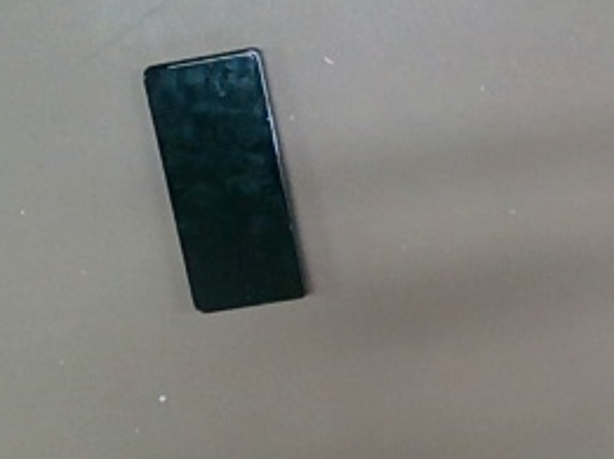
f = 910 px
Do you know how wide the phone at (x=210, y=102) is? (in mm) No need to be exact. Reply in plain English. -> The width of the phone at (x=210, y=102) is 72 mm.
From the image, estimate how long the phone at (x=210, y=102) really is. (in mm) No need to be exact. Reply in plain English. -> End to end, the phone at (x=210, y=102) spans about 158 mm.
